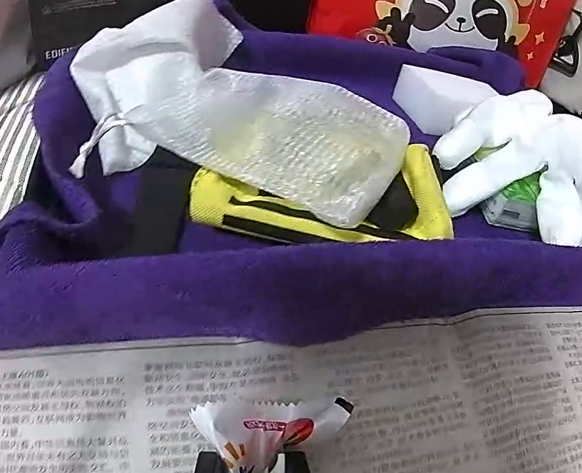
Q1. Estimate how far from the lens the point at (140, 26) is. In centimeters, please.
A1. 19.1 centimeters

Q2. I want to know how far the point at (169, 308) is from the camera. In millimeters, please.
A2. 124 millimeters

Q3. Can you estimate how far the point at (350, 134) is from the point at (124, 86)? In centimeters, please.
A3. 11.3 centimeters

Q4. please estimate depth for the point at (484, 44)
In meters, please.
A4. 0.333 meters

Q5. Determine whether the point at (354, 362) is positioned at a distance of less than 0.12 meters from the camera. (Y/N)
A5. N

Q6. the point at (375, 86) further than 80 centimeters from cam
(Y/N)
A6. N

